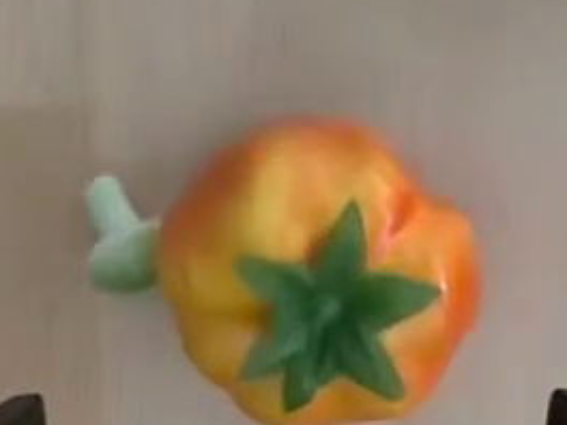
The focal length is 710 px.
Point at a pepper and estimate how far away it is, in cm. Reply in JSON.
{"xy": [314, 260], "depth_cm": 15.6}
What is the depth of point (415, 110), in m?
0.205
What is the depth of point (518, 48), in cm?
19.8
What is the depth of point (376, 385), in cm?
16.1
